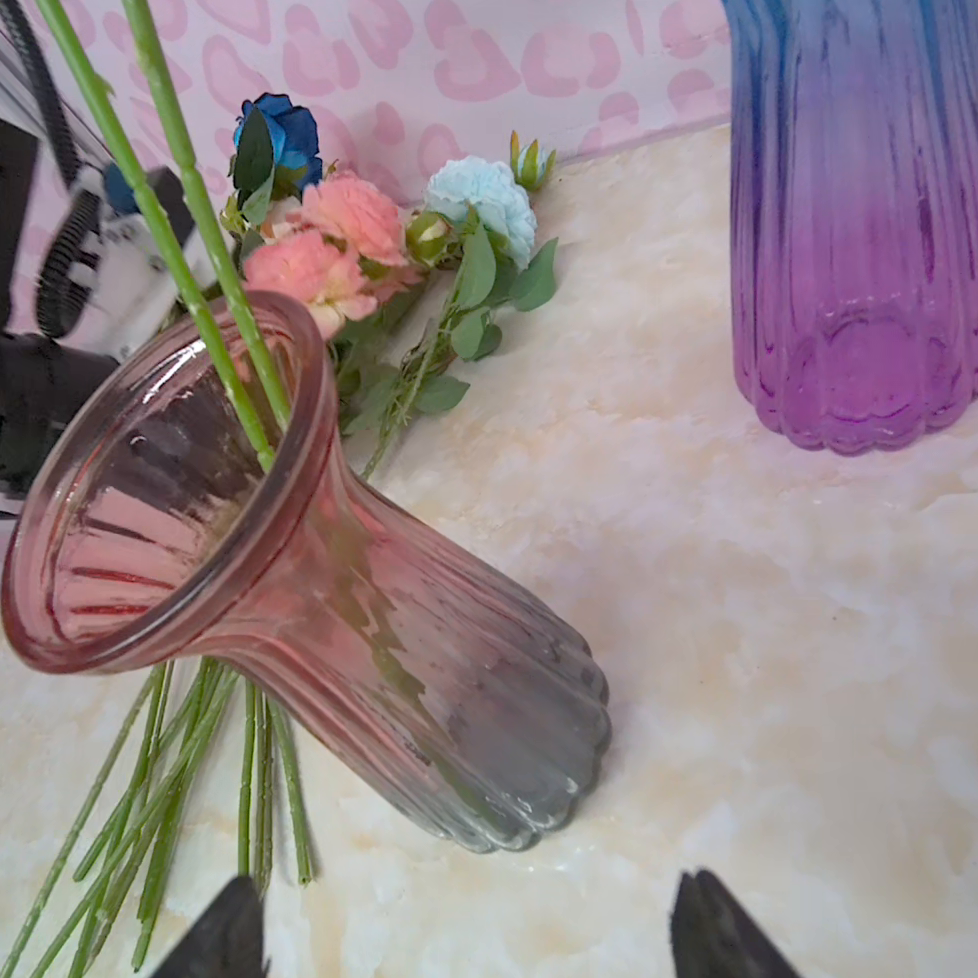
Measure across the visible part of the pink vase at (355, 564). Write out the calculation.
True size ≈ 20.3 cm
Opposite edges: (60, 441), (596, 664)
Size in pixels = sqrt((596 - 60)^2 + (664 - 441)^2) = 581 px
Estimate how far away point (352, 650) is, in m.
0.19
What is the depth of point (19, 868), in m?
0.44
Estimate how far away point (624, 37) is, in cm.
47.1
